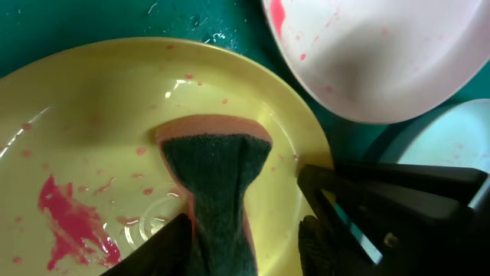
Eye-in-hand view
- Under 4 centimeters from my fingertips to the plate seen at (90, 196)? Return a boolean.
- False
